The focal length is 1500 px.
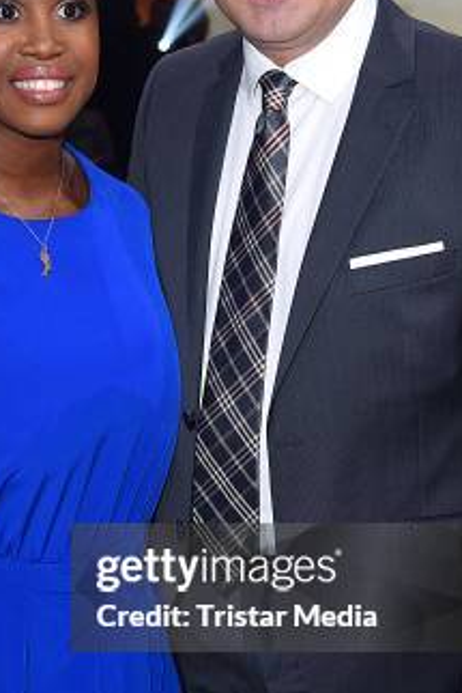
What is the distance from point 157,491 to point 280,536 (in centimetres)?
15

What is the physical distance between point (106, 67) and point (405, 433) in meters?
4.98

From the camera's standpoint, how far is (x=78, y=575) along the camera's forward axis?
1671 millimetres

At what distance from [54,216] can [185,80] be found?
351 mm

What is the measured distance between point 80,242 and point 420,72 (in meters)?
0.43

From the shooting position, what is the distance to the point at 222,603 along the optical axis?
5.86 feet

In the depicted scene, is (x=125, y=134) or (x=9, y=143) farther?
(x=125, y=134)

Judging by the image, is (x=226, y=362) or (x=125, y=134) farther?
(x=125, y=134)

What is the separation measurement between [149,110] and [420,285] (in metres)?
0.54

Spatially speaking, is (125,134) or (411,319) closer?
(411,319)

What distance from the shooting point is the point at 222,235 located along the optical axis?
70.9 inches

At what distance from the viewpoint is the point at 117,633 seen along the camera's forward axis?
1.71 metres

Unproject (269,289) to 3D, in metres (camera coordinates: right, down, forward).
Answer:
(0.04, -0.06, 1.72)

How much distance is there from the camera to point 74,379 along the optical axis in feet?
5.24

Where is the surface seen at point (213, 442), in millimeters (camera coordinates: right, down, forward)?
(-20, 112, 1755)

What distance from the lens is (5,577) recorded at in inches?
64.5

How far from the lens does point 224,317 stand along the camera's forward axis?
1745mm

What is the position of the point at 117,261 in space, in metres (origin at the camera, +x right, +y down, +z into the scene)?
(-0.13, -0.10, 1.73)

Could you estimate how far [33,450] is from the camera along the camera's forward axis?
1588 millimetres

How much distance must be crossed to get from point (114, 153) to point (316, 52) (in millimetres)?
4369

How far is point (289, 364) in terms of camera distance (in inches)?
66.2
